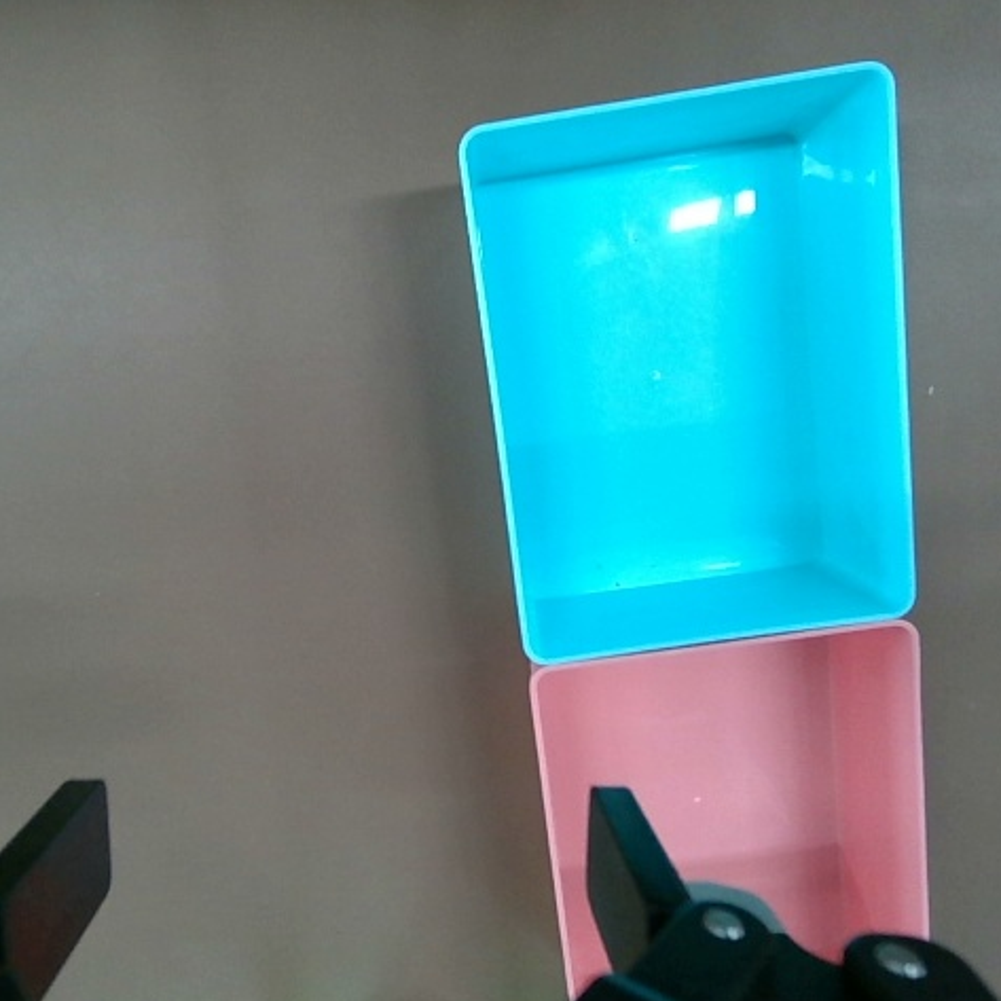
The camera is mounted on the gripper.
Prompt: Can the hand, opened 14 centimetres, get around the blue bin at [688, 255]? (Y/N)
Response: N.

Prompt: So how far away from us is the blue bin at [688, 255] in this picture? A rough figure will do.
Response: Maybe 54 centimetres.

